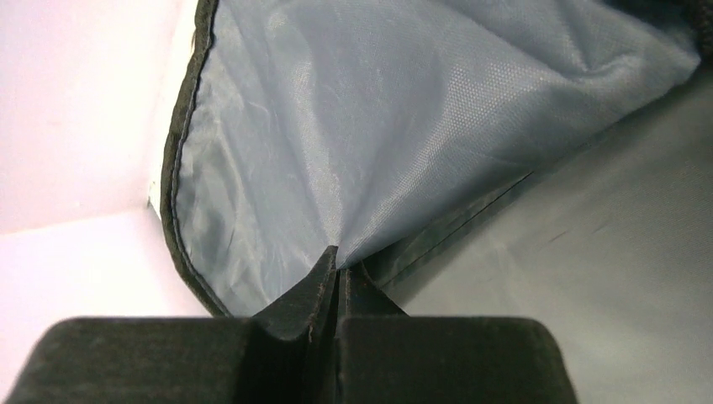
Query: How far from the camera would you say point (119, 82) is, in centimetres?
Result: It's 46.3 cm away.
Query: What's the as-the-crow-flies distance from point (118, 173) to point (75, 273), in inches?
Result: Around 6.5 in.
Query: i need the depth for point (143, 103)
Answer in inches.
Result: 20.0 in.
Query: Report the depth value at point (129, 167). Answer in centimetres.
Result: Somewhere near 58.6 cm.
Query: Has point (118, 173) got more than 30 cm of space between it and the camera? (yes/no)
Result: yes
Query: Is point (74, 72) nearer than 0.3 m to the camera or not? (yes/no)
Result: no
